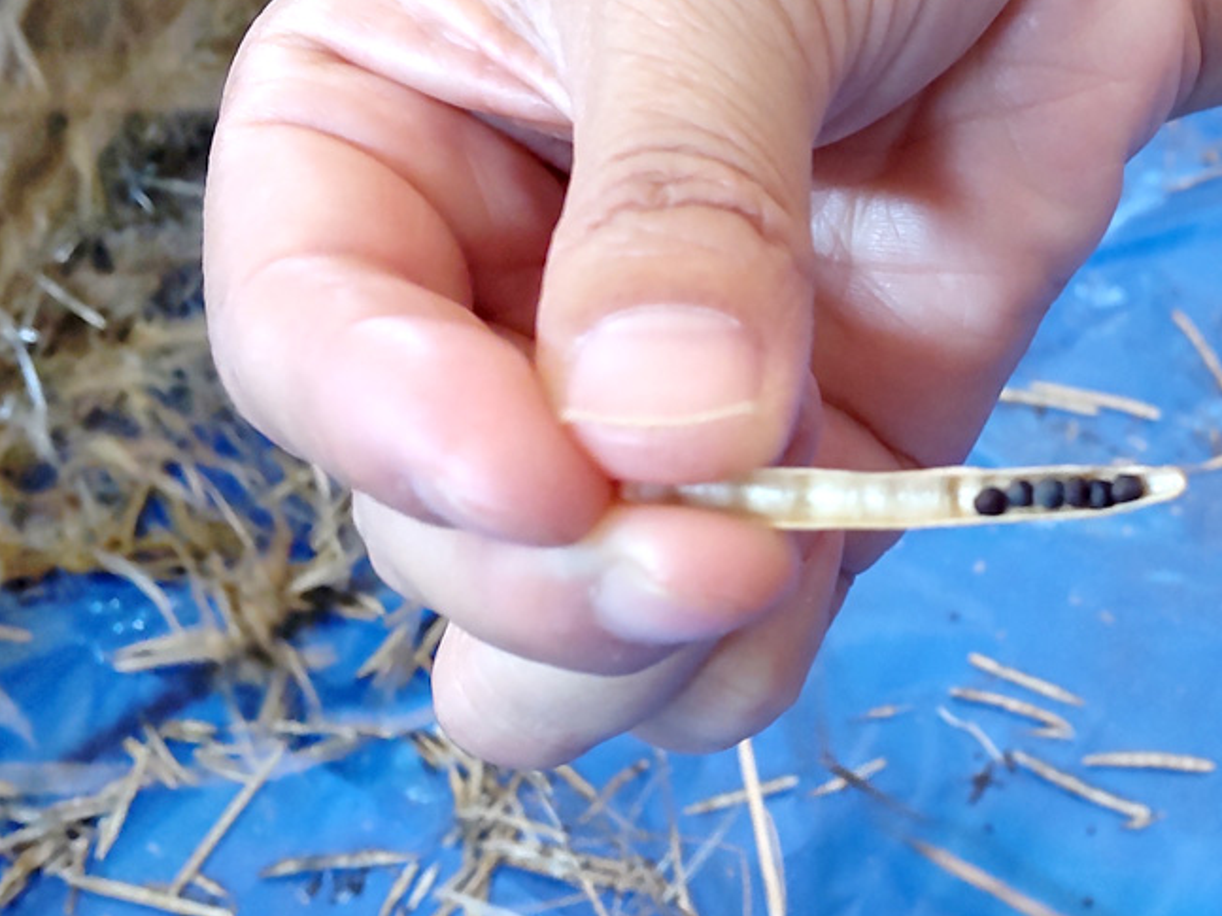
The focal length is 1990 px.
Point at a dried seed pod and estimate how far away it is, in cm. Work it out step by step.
Pixel: (924, 493)
Opposite edges: (624, 497), (1181, 488)
Apparent span = √((1181 - 624)² + (497 - 488)²) = 557 px
Actual span ≈ 4.6 cm
Depth = focal length × actual span / apparent span = 1990 × 4.6 / 557 = 16.4 cm
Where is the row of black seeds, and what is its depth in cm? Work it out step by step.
Pixel: (1056, 493)
Opposite edges: (971, 503), (1143, 486)
Apparent span = √((1143 - 971)² + (503 - 486)²) = 173 px
Actual span ≈ 1.4 cm
Depth = focal length × actual span / apparent span = 1990 × 1.4 / 173 = 16.1 cm
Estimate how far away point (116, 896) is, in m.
0.33
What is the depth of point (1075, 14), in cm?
25.5
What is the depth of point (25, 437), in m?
0.39
